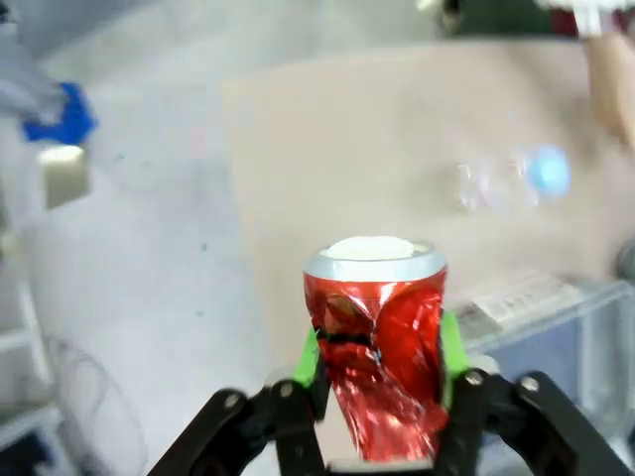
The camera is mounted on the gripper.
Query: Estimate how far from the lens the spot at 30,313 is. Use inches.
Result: about 50.1in
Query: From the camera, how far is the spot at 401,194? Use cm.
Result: about 38.2cm
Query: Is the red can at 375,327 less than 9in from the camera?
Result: yes
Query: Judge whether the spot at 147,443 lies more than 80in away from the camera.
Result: no
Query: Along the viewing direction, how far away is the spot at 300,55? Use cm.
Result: about 131.8cm
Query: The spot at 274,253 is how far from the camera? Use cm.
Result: about 38.3cm
